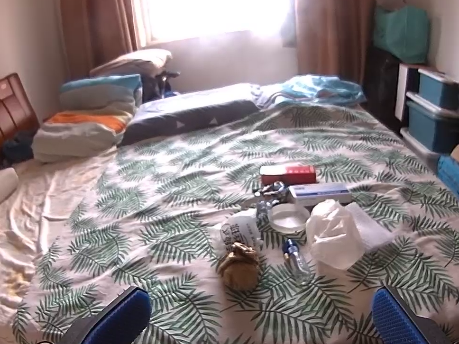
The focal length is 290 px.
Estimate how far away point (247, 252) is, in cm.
46.1
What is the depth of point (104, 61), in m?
1.97
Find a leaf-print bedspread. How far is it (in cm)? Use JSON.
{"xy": [171, 234], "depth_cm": 62.8}
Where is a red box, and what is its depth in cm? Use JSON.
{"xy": [288, 175], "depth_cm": 72.6}
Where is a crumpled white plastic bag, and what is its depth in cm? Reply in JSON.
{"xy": [334, 234], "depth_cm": 47.1}
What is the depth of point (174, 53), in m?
2.04
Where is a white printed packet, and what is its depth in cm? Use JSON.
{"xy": [241, 231], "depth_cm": 53.0}
